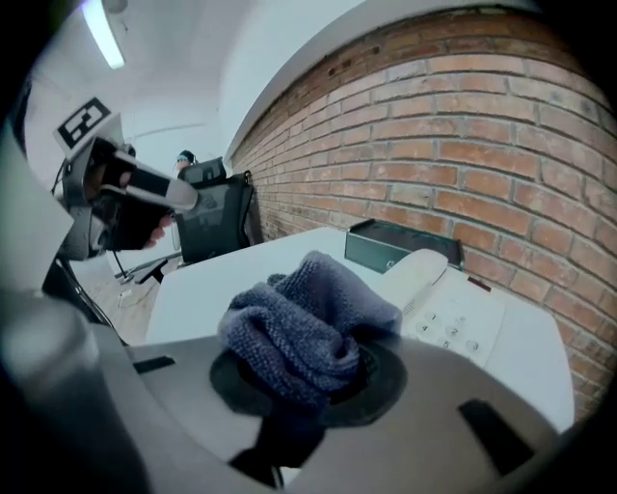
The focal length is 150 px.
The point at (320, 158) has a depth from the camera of 0.548m.
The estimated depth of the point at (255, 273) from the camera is 0.324m.
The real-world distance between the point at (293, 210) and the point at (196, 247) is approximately 0.685m.
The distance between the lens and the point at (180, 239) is 0.785m.
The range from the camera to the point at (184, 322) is 0.185m.
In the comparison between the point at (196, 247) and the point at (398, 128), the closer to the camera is the point at (398, 128).
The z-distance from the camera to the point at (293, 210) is 0.830m.
